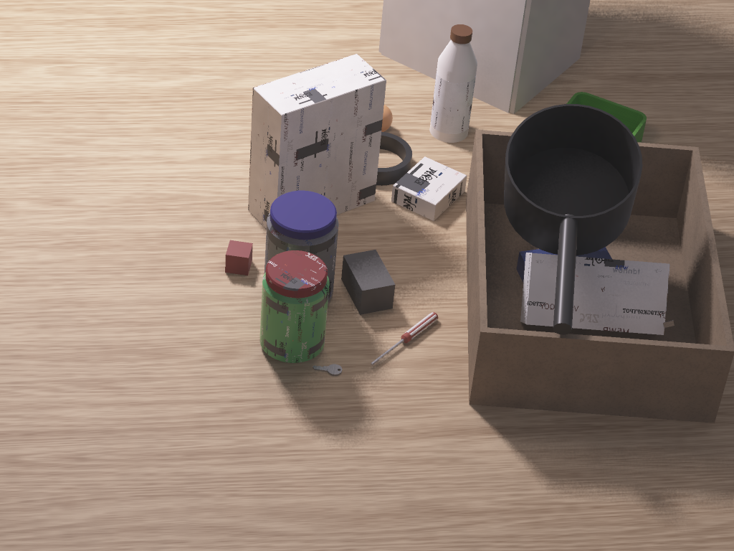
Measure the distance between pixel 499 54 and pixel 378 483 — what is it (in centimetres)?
78.8

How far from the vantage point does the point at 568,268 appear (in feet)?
7.024

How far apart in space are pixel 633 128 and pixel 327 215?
2.005 ft

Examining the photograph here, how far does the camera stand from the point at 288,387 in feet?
7.144

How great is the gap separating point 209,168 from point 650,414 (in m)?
0.717

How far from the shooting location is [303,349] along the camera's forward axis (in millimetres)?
2190

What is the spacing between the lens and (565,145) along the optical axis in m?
2.349

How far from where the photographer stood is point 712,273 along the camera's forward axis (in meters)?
2.221

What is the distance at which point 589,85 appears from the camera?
2.716m

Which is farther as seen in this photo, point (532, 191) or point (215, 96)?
point (215, 96)

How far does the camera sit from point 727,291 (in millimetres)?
2375

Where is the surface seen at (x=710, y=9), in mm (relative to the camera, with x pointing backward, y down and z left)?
(-2904, -429, -555)

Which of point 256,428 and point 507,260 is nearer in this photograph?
point 256,428

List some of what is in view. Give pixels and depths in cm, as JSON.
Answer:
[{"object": "key", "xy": [330, 369], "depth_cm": 220.2}, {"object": "box", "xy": [317, 135], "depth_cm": 231.8}]

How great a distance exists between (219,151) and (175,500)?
653 mm

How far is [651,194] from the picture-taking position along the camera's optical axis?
2.454 metres

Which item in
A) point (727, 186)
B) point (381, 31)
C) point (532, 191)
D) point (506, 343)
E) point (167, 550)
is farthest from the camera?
point (381, 31)

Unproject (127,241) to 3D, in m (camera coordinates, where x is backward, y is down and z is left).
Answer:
(-2.361, -0.045, 0.315)
